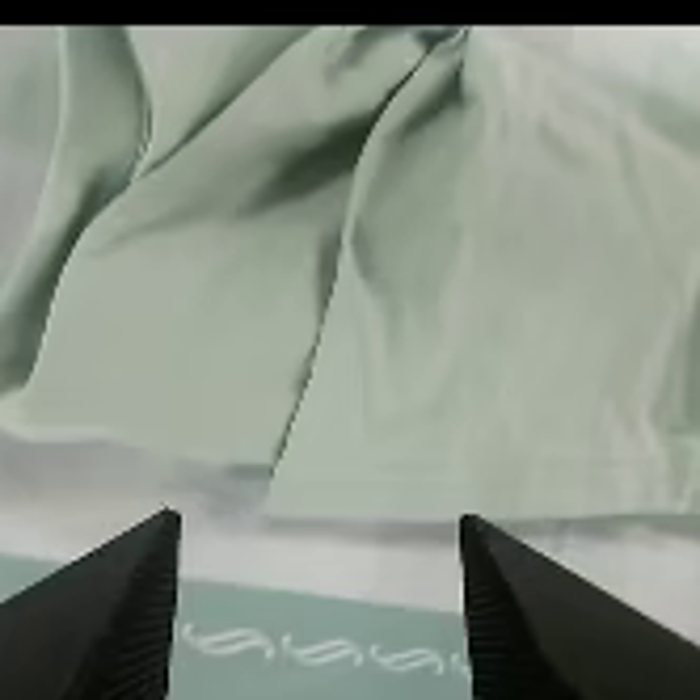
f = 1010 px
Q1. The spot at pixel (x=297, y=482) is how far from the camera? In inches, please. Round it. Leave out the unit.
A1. 13

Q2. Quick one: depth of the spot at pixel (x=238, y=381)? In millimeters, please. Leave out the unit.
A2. 322

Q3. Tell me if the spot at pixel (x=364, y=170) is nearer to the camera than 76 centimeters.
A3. yes

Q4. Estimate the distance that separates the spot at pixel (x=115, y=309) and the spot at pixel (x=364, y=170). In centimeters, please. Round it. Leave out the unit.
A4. 10

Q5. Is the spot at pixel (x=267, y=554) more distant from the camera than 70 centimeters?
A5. no

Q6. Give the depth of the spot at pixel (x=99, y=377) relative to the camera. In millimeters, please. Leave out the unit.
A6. 301

